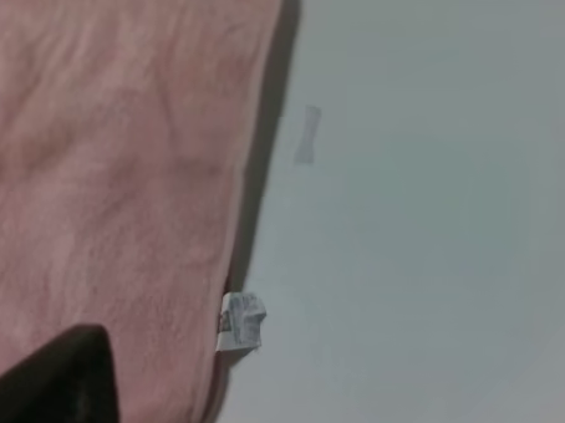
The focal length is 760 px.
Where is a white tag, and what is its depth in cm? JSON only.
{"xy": [243, 314], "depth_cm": 38.9}
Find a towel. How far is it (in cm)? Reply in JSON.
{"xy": [126, 40], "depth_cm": 44.8}
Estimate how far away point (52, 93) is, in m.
0.428
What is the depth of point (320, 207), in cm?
42.5
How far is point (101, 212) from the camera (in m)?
0.398
